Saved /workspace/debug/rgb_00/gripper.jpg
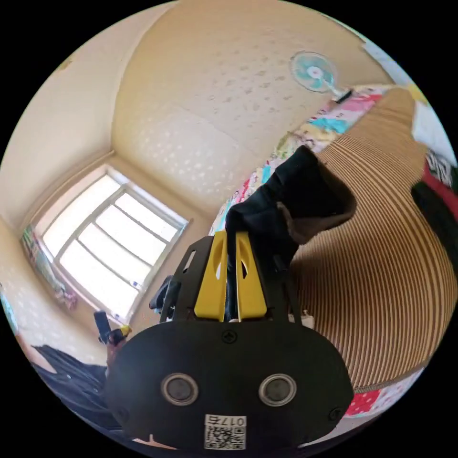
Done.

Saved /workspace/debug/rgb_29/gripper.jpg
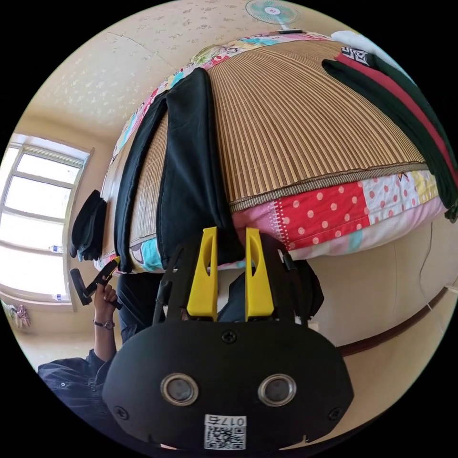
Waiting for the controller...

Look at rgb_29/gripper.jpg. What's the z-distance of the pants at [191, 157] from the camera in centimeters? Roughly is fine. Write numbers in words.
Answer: twenty centimetres
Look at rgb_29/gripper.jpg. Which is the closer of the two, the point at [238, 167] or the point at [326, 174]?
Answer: the point at [326, 174]
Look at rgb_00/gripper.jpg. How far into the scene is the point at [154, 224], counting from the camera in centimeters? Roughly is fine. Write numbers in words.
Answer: two hundred twenty-six centimetres
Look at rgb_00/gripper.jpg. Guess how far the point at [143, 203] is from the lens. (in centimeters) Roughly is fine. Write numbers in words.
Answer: two hundred twenty-six centimetres
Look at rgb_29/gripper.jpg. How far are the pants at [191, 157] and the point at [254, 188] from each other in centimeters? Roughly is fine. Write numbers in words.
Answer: thirteen centimetres
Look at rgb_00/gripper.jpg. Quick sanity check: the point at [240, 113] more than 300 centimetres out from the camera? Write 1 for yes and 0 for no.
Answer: 0
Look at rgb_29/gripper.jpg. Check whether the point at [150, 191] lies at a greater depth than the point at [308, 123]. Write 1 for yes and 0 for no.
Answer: 1
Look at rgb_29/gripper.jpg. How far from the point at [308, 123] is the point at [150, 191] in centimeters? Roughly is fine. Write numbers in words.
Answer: thirty-two centimetres
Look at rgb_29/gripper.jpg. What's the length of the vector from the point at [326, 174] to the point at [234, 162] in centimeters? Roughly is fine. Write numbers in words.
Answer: eleven centimetres
